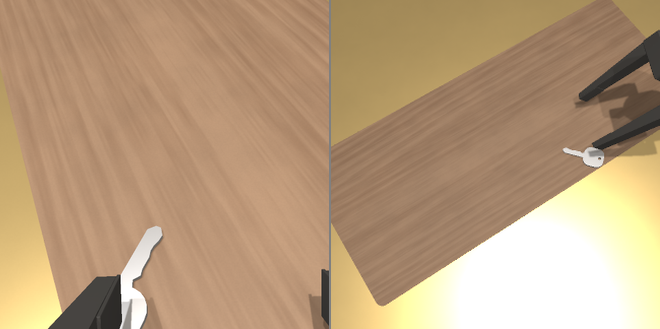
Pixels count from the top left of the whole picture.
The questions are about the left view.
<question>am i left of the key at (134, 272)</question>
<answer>No.</answer>
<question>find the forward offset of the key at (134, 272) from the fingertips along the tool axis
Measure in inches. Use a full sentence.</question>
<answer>Along the gripper's pointing direction, the key at (134, 272) lies ahead of the fingertips by 1.1 inches.</answer>
